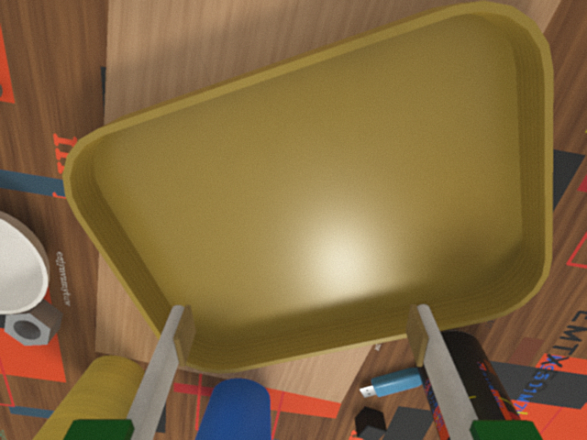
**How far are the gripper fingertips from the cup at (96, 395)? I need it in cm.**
approximately 22.7 centimeters

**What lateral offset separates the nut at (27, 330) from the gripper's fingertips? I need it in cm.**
left by 21.3 centimeters

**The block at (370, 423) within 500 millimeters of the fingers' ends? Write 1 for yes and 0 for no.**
1

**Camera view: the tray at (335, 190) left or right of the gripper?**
right

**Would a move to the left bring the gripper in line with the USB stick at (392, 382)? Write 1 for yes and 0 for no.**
0

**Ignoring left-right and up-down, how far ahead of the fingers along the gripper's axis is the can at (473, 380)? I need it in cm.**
approximately 6.0 centimeters

